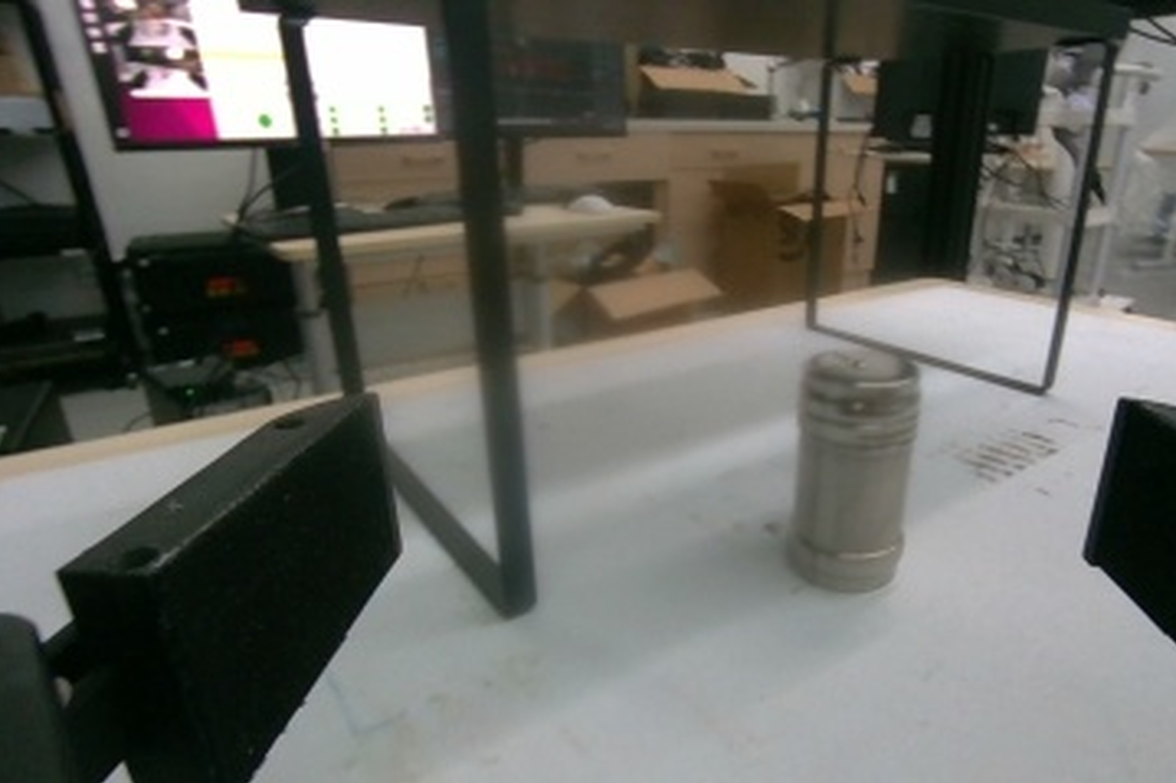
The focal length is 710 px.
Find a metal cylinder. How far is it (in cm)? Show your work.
Pixel: (859, 398)
Endpoints: (842, 591), (863, 353)
Apparent size = √((863 − 842)² + (591 − 353)²) = 239 px
True size ≈ 8.5 cm
Depth = focal length × true size / apparent size = 710 × 8.5 / 239 = 25.3 cm
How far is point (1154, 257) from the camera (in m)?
3.670
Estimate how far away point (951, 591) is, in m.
0.256
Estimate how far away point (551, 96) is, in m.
1.770
